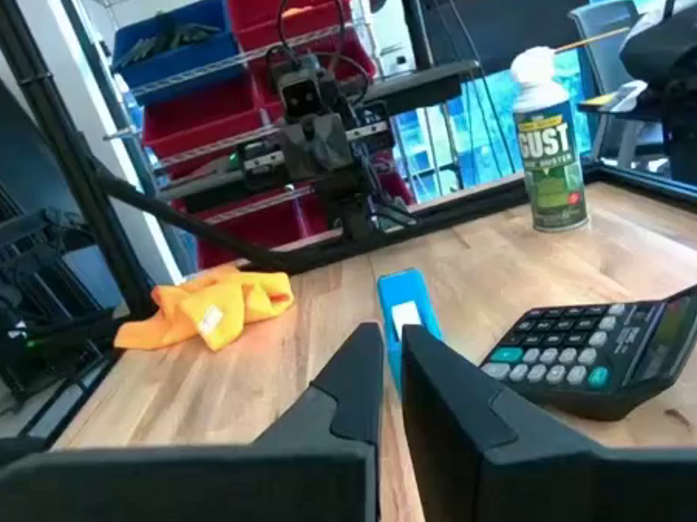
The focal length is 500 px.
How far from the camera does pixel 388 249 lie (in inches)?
29.91

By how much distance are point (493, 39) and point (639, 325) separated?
3.540 m

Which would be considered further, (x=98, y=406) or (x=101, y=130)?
(x=101, y=130)

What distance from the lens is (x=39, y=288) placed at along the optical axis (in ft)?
8.440

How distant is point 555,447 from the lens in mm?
59

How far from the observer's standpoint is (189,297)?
671 mm

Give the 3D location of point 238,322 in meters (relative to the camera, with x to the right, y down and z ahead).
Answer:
(-0.137, 0.076, 0.627)

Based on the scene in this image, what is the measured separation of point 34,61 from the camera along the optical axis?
2.196ft

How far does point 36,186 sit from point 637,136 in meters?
2.999

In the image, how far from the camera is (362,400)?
7.1cm

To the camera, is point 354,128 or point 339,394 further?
point 354,128

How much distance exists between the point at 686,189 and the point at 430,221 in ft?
1.088

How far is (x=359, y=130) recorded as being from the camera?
59.4 centimetres

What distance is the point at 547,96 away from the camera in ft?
1.884

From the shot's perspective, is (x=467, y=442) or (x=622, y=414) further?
(x=622, y=414)

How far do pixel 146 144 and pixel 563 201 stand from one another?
259.1 cm

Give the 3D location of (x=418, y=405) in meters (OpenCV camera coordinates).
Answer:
(0.011, 0.024, 0.083)

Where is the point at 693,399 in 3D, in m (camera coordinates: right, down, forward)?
(0.219, 0.088, 0.314)

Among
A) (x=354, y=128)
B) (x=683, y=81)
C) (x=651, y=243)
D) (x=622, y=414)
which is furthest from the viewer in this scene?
(x=683, y=81)

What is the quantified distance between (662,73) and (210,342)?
1.173 m

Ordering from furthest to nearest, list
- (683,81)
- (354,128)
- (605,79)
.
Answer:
1. (605,79)
2. (683,81)
3. (354,128)

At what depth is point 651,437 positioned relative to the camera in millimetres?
297

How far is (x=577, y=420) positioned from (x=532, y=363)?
0.162 feet
